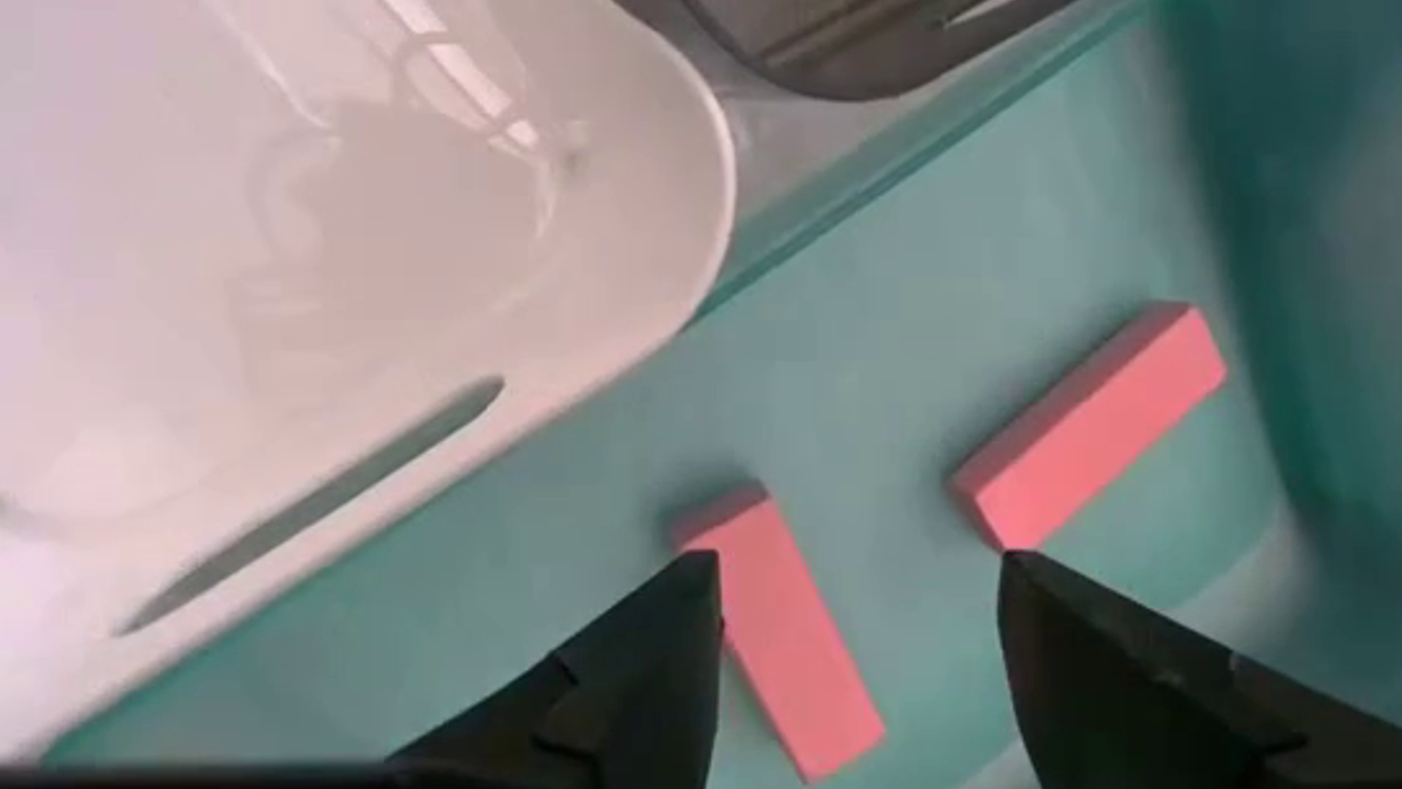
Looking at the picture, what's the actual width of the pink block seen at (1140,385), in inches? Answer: 1.0 in
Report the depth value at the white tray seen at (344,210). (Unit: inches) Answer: 6.1 in
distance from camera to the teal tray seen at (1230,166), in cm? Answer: 20.2 cm
